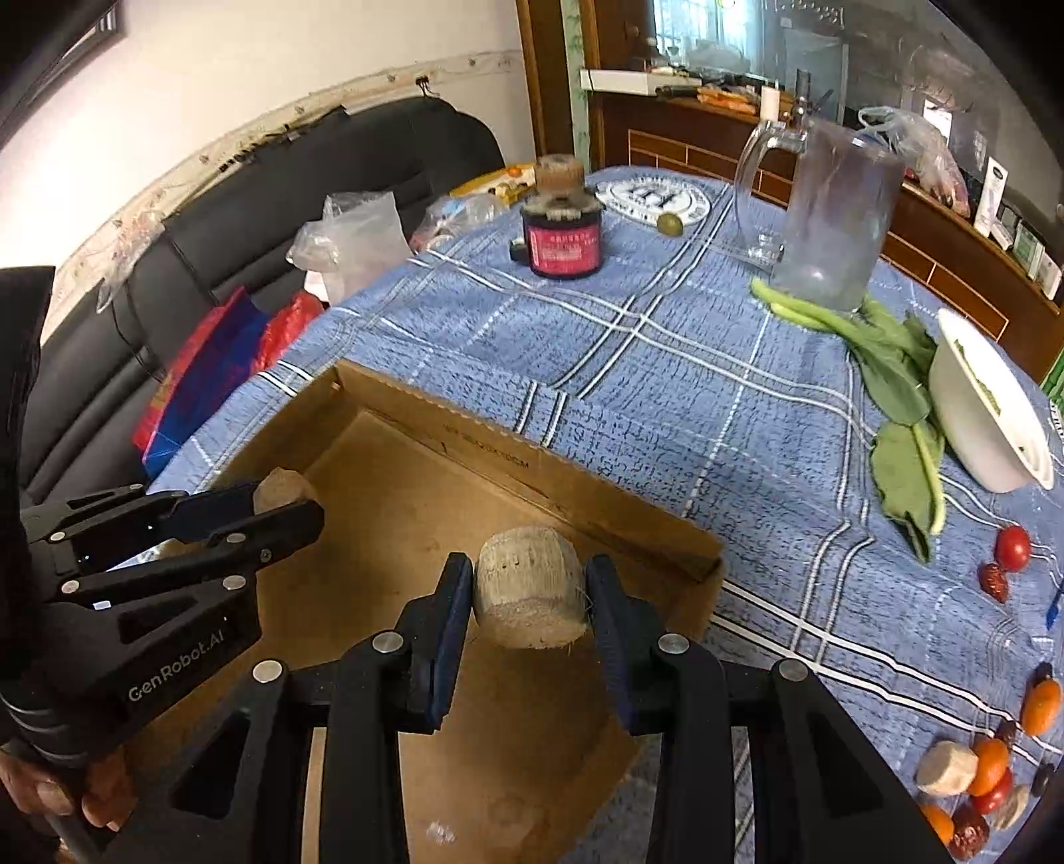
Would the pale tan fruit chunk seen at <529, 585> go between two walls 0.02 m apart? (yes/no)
no

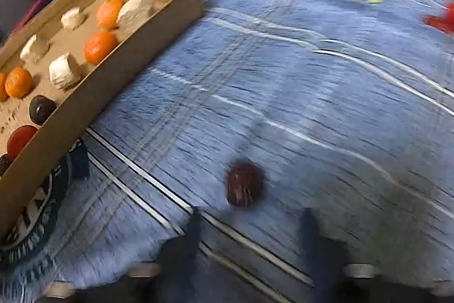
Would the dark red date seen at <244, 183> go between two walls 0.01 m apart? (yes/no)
no

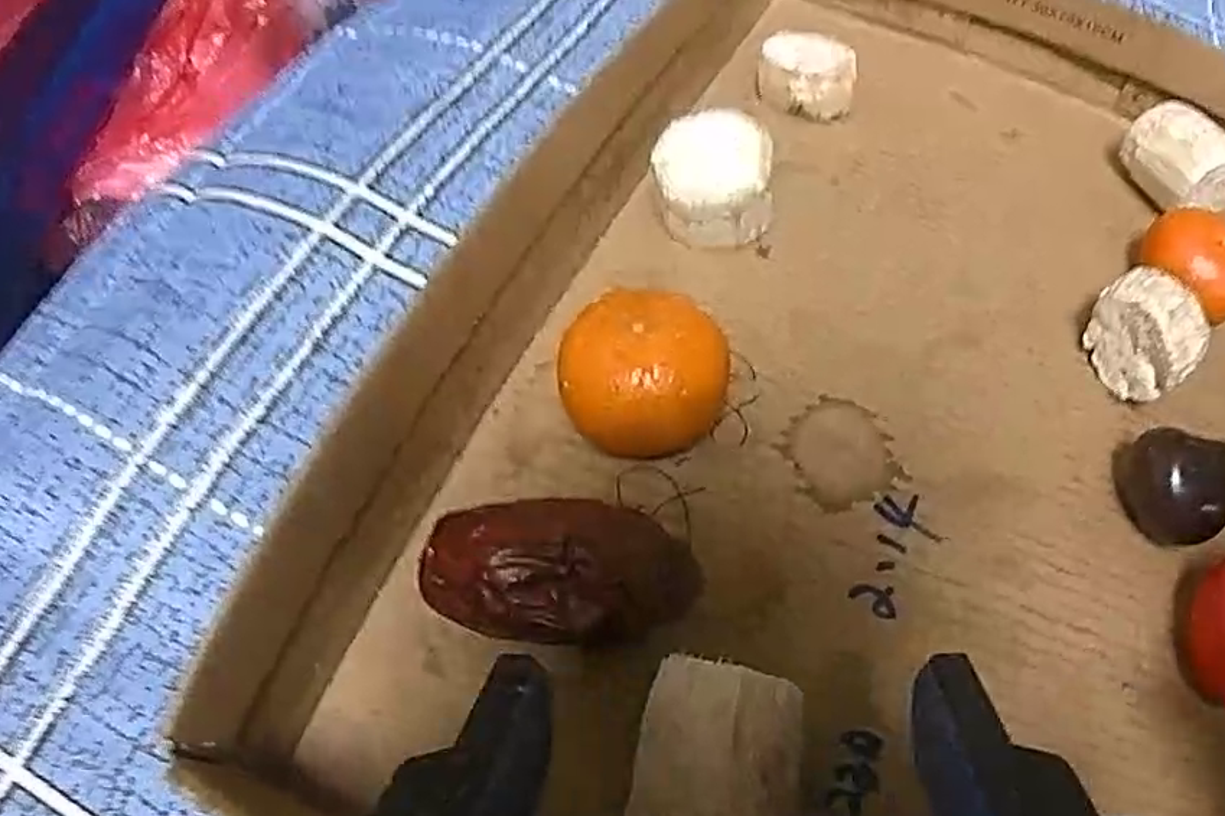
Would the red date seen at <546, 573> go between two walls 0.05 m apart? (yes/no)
yes

